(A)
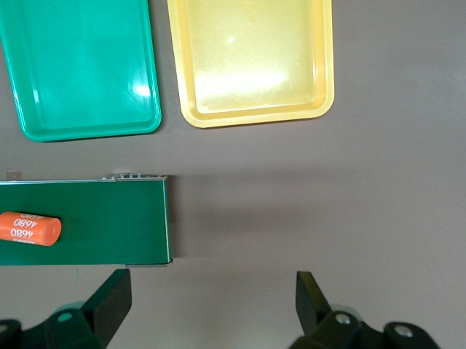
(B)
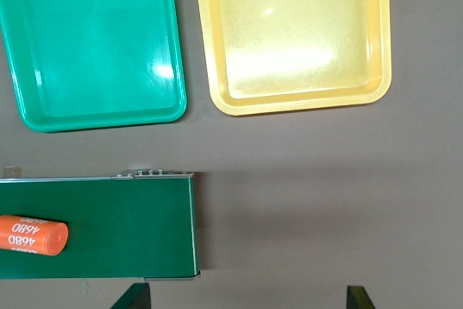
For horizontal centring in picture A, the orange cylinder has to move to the right.
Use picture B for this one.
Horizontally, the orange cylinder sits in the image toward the left.
